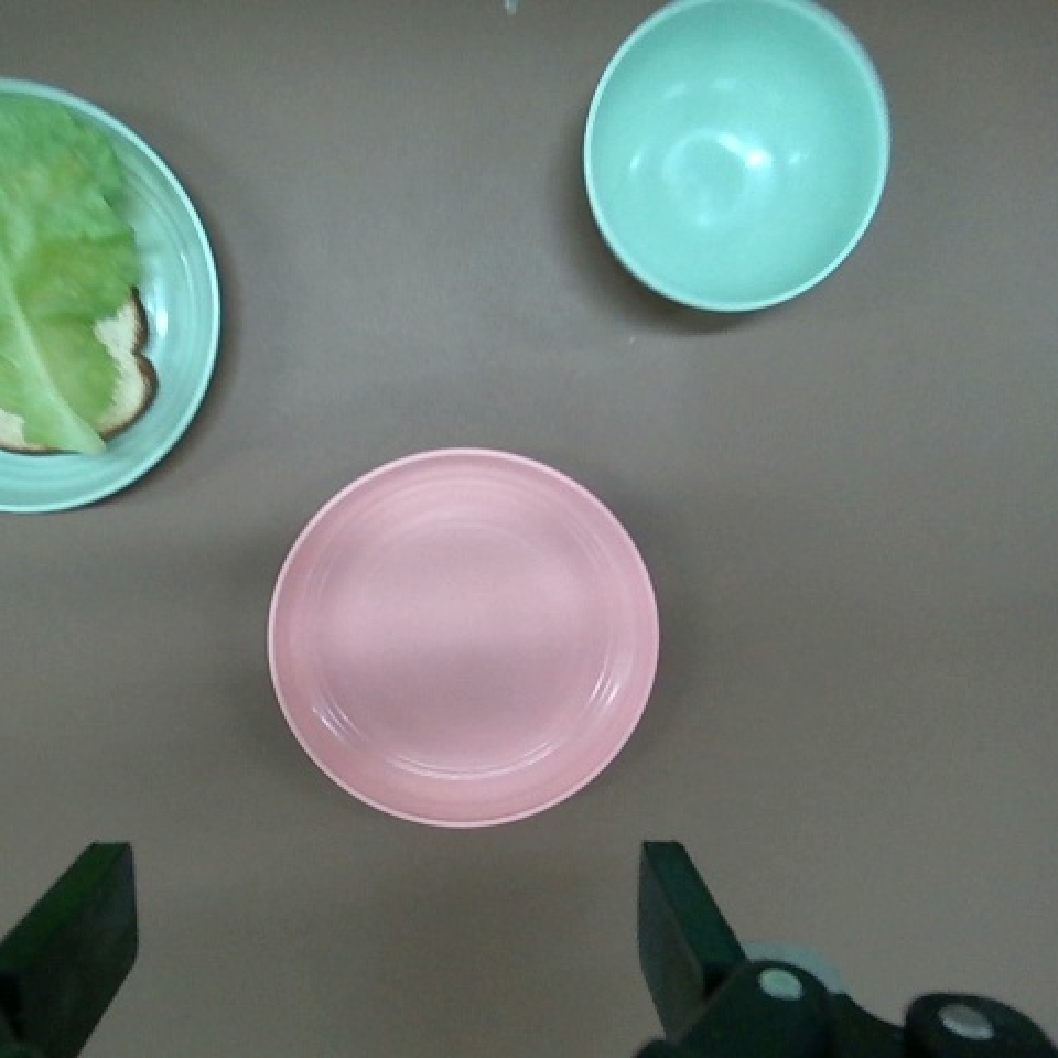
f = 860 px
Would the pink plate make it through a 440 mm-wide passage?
Yes.
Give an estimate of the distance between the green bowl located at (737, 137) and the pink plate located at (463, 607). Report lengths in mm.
268 mm.
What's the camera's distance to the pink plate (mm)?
456 mm.
